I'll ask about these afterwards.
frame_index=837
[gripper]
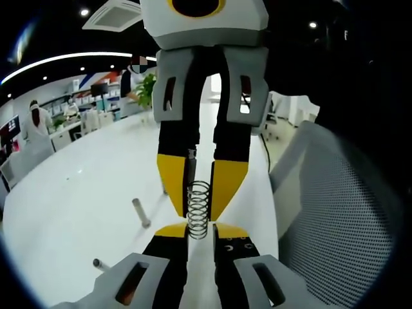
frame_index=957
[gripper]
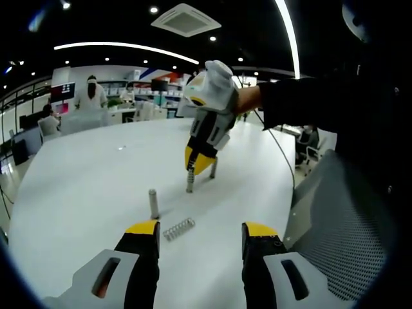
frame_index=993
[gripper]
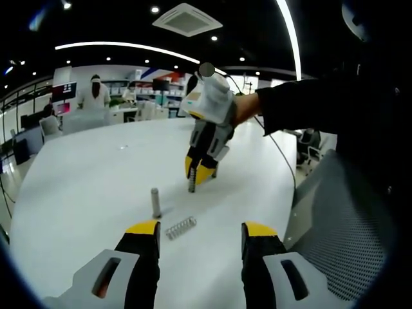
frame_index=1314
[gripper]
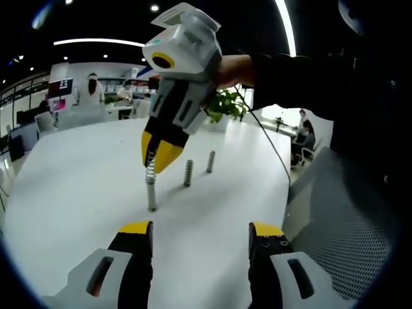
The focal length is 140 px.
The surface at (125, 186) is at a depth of 9.7 in.
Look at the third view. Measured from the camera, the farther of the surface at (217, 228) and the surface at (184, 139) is the surface at (184, 139).
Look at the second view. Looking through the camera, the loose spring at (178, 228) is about 7.7 in away.
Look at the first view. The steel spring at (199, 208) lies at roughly 3.5 in from the camera.
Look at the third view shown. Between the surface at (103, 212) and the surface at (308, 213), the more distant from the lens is the surface at (308, 213).
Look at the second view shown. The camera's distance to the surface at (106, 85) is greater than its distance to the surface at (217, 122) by 111.2 in.
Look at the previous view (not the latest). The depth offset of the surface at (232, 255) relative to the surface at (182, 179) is -6.9 in.
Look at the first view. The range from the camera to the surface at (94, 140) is 24.8 in.
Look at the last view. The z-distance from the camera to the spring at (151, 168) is 6.9 in.
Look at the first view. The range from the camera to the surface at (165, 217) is 8.4 in.
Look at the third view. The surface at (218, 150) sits 9.4 in from the camera.
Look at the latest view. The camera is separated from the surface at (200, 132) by 32.0 in.
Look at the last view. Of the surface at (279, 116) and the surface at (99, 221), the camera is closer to the surface at (99, 221).
